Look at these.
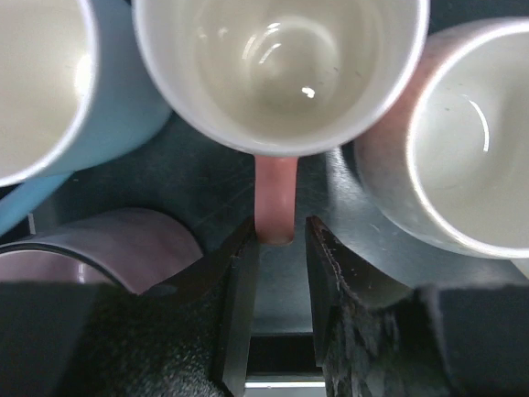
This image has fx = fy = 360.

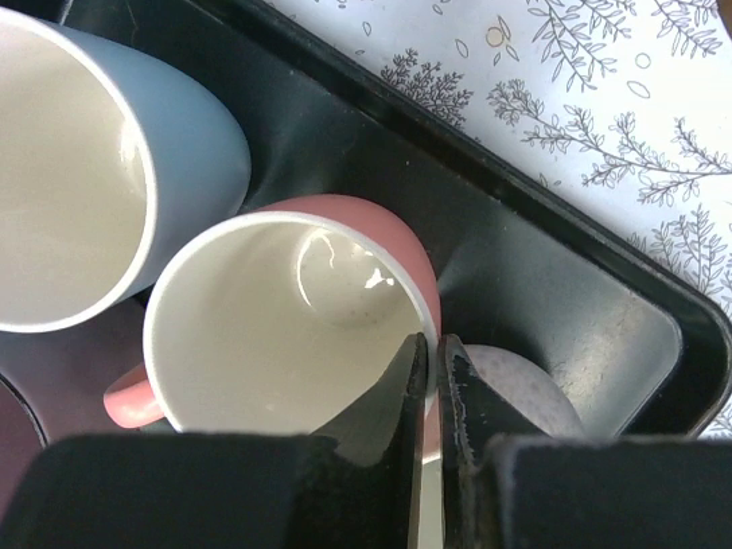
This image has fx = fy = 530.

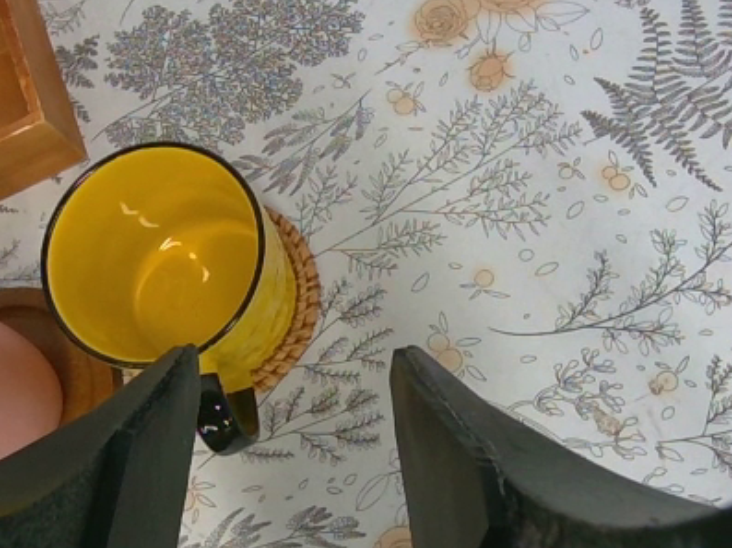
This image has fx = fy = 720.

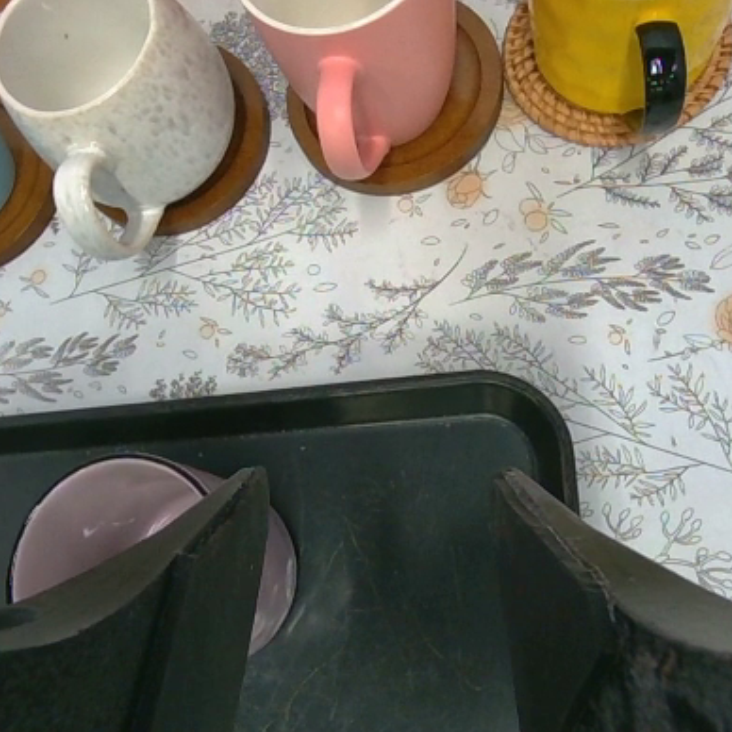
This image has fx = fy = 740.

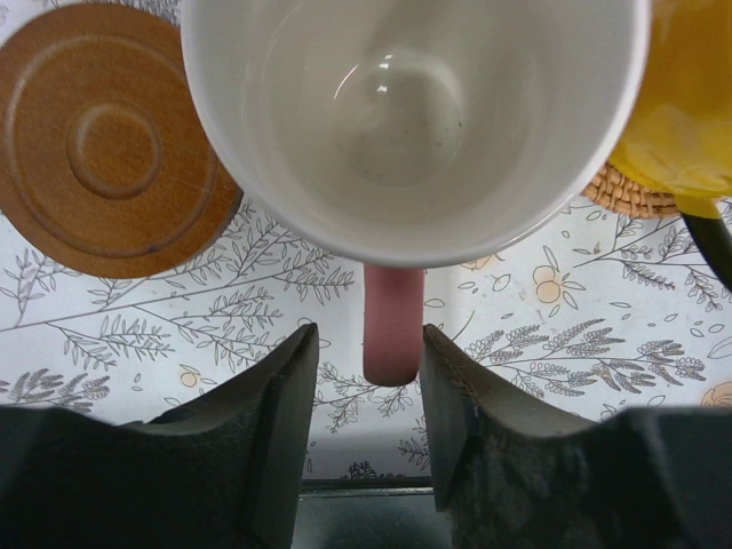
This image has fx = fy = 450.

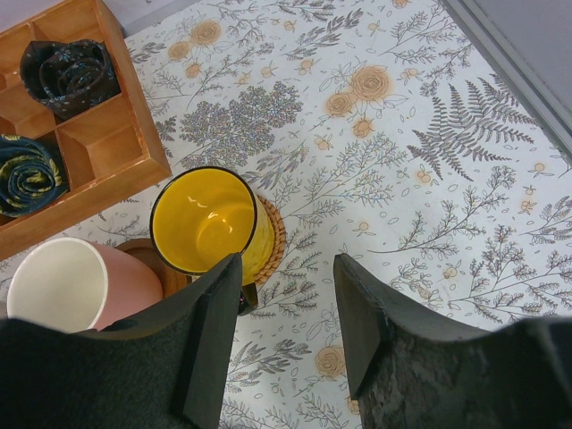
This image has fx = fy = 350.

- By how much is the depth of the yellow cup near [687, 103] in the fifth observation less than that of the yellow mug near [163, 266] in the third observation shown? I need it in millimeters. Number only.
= 237
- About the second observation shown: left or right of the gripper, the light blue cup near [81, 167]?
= left
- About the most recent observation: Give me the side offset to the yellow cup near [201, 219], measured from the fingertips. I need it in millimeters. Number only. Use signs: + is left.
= 87
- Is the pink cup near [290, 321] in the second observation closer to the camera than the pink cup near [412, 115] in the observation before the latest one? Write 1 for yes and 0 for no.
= 0
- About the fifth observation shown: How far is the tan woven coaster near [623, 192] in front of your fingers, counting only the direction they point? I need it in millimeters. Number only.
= 64
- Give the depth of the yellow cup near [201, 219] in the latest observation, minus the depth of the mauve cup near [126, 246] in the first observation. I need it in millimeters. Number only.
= 198
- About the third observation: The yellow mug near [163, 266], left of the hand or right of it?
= left
